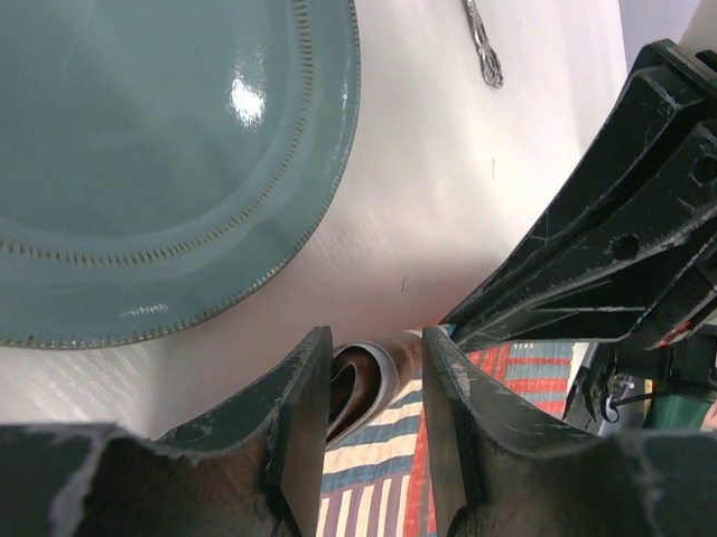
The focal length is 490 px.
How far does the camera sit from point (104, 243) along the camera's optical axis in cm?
16.8

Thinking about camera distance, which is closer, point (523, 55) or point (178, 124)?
point (178, 124)

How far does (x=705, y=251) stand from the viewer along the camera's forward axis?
153mm

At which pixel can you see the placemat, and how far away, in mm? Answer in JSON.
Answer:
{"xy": [360, 379], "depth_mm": 148}

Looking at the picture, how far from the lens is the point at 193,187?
0.190 meters

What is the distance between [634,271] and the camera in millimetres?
181

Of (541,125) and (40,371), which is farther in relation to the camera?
(541,125)

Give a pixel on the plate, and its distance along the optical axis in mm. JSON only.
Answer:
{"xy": [100, 145], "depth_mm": 167}

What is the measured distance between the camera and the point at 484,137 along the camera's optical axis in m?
0.361

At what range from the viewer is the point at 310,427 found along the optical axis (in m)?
0.099

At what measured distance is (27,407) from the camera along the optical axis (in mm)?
163

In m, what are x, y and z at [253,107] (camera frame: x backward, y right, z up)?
(-0.206, -0.044, 0.068)

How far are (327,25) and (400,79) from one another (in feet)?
0.247

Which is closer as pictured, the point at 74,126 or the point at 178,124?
the point at 74,126

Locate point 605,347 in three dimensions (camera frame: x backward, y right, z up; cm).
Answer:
(-60.2, 31.7, -10.1)

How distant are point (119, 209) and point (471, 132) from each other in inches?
9.93

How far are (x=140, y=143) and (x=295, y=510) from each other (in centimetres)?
14.5

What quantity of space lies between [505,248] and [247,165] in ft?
0.851

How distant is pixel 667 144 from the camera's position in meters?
0.148
